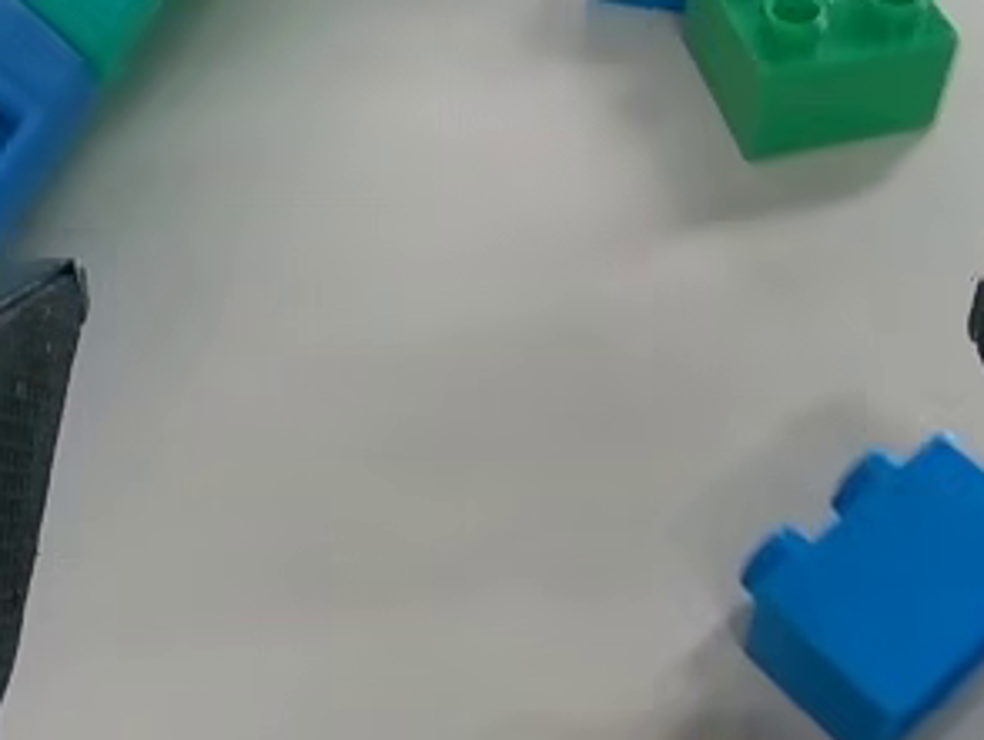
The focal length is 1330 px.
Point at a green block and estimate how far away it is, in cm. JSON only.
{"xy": [821, 45], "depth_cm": 20.2}
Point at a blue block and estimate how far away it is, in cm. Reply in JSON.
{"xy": [875, 614], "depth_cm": 14.2}
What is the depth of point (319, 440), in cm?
17.8
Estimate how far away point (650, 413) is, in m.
0.177
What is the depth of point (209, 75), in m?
0.232
